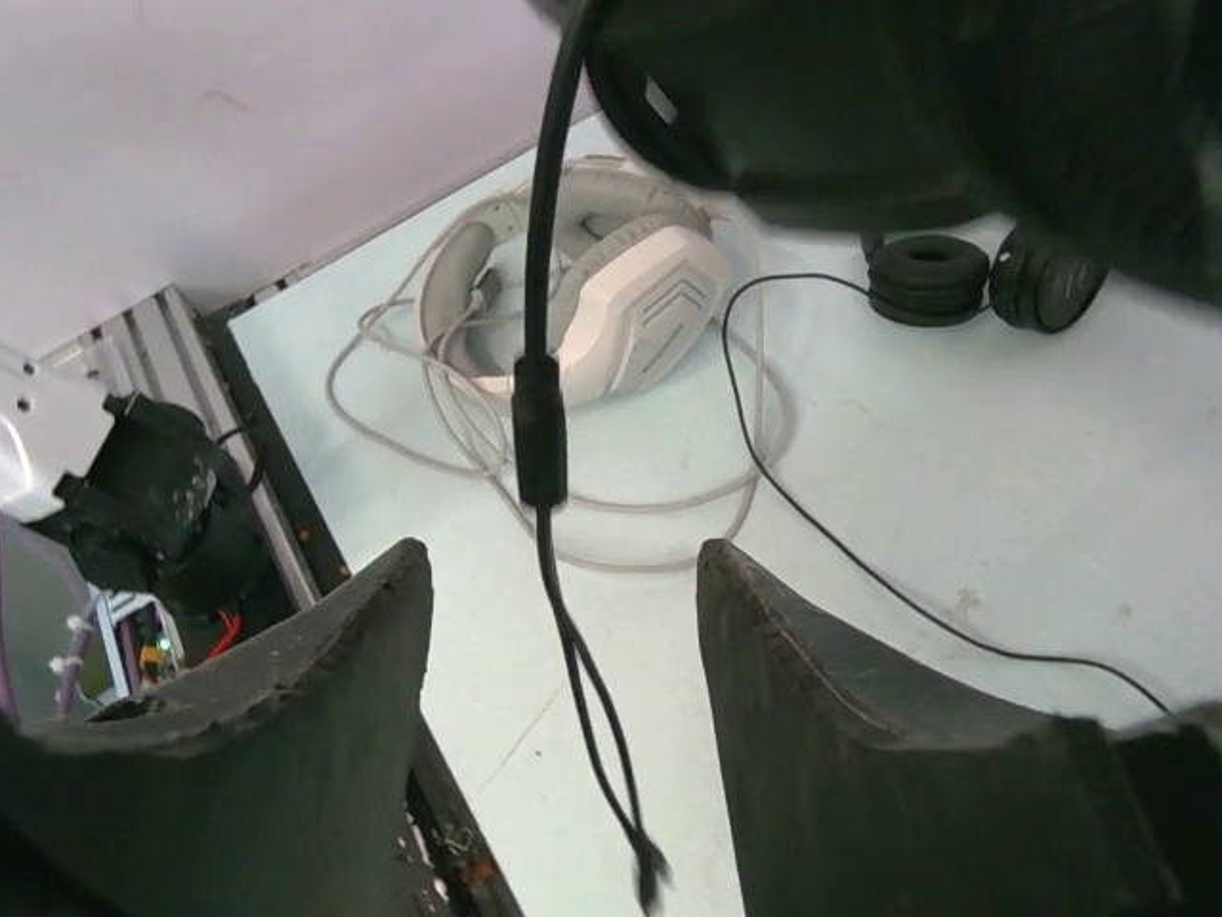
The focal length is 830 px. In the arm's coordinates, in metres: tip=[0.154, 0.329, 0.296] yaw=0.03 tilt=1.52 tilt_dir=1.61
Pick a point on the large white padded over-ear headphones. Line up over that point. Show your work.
Large white padded over-ear headphones: at (638, 291)
Spot straight below the gripper: (705, 859)
Gap right in the image ≈ 0.000 m
Gap up in the image ≈ 0.274 m
Image right, in the arm's axes = (cos(yaw), sin(yaw)) = (cos(0.03), sin(0.03)) = (1.000, 0.030)
Image up, in the arm's axes = (-sin(yaw), cos(yaw)) = (-0.030, 1.000)
Move = gap right * image right + gap up * image up = 0.000 * (1.000, 0.030) + 0.274 * (-0.030, 1.000) = (-0.008, 0.274) m
Goal = tip + move = (0.154, 0.329) + (-0.008, 0.274) = (0.146, 0.603) m
Distance to move = sqrt((-0.008)^2 + 0.274^2) = 0.274 m
Lined up before moving (within 0.02 m)? 0.274 >= 0.02, so no
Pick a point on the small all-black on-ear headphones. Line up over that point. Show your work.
Small all-black on-ear headphones: at (930, 272)
Spot straight below the gripper: (705, 859)
Gap right in the image ≈ 0.167 m
Gap up in the image ≈ 0.296 m
Image right, in the arm's axes = (cos(yaw), sin(yaw)) = (cos(0.03), sin(0.03)) = (1.000, 0.030)
Image up, in the arm's axes = (-sin(yaw), cos(yaw)) = (-0.030, 1.000)
Move = gap right * image right + gap up * image up = 0.167 * (1.000, 0.030) + 0.296 * (-0.030, 1.000) = (0.158, 0.301) m
Goal = tip + move = (0.154, 0.329) + (0.158, 0.301) = (0.312, 0.630) m
Distance to move = sqrt(0.158^2 + 0.301^2) = 0.340 m
Lined up before moving (within 0.02 m)? 0.340 >= 0.02, so no
